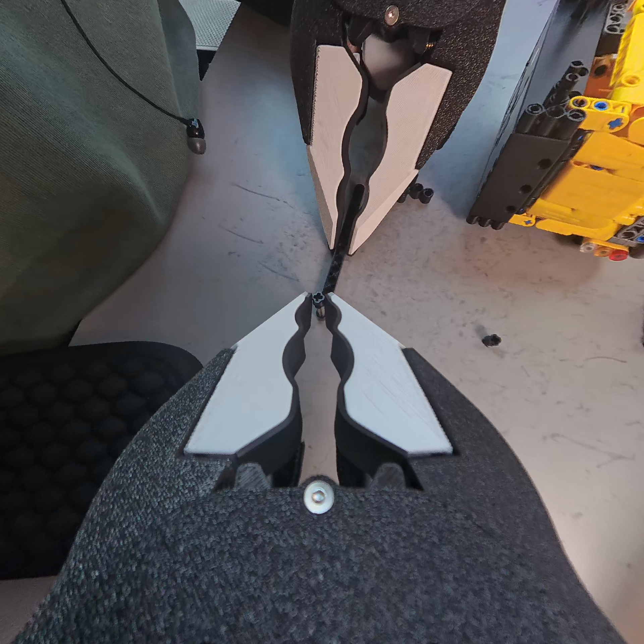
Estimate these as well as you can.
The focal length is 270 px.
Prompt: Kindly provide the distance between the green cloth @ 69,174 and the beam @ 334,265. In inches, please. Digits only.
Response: 6.0

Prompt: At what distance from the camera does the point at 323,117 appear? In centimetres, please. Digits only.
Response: 14.3

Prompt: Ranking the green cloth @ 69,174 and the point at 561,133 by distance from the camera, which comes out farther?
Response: green cloth @ 69,174

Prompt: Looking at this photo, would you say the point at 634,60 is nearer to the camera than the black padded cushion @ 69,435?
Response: Yes.

